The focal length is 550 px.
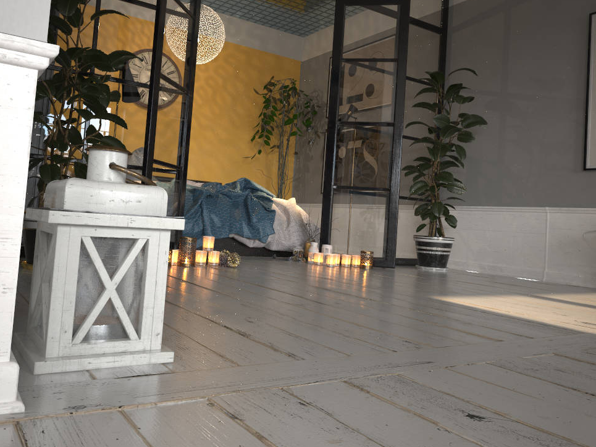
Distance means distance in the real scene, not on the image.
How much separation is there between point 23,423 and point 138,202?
1.67 ft

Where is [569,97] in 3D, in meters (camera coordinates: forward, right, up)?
(4.35, 2.18, 1.01)

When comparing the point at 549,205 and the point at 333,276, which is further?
the point at 549,205

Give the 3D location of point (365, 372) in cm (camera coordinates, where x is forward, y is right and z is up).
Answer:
(127, 15, -34)

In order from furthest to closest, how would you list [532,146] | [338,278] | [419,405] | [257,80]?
[257,80]
[532,146]
[338,278]
[419,405]

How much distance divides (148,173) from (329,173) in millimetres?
1769

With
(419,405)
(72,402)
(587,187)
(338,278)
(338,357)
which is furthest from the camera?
(587,187)

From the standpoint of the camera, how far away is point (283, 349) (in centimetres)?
144

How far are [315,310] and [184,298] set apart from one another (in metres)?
0.52

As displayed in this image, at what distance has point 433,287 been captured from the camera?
3.33 m

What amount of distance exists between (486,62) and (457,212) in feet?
4.69

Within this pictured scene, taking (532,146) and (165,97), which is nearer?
(165,97)

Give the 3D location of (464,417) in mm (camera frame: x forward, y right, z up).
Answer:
(1013, 300, -350)

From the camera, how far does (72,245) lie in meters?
1.13

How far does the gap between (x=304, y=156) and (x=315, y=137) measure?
1.12 feet

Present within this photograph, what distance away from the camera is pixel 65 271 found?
112cm

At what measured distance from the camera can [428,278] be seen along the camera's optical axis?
3973 mm

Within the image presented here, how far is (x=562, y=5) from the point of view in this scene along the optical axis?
4.42 metres

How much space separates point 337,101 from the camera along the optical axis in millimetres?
4664

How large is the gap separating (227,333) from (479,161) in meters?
4.03

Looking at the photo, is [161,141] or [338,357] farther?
[161,141]

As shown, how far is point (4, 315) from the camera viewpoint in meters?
0.88

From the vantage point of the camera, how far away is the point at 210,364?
1255mm
